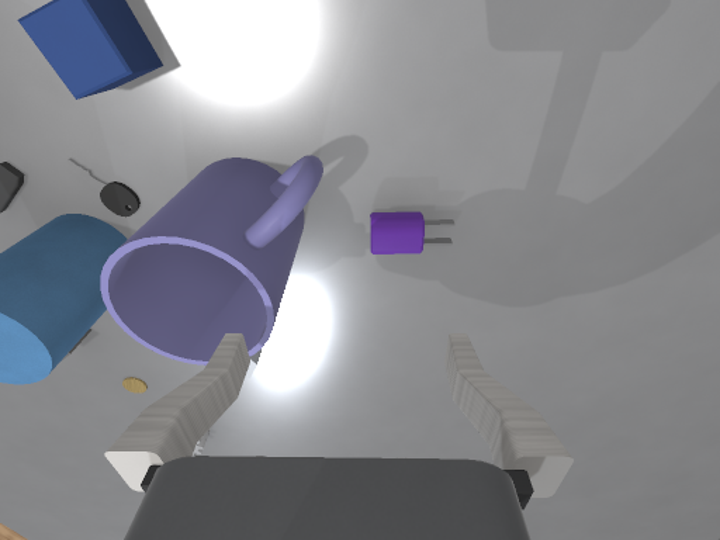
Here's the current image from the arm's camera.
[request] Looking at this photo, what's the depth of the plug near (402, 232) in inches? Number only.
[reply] 8.3
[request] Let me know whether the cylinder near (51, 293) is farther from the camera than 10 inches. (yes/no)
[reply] No
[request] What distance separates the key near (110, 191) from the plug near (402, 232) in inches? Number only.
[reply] 6.9
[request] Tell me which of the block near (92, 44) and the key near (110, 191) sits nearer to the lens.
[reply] block
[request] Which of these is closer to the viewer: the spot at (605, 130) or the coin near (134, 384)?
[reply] spot at (605, 130)
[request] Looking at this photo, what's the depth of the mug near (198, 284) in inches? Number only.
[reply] 8.2
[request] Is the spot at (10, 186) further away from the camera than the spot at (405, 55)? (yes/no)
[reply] Yes
